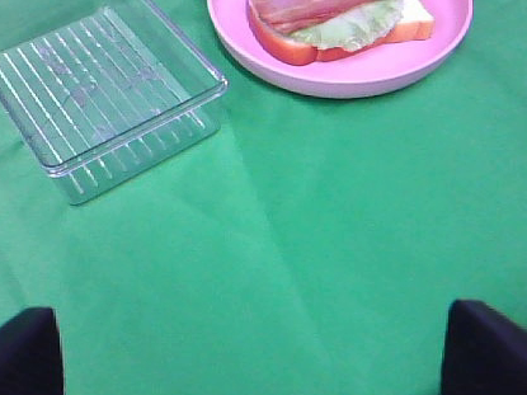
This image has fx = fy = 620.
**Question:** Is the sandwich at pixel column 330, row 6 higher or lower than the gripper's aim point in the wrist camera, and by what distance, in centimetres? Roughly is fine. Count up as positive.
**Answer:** +3

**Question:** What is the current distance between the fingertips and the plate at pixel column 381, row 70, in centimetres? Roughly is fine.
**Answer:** 40

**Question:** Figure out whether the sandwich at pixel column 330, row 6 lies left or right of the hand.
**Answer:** right

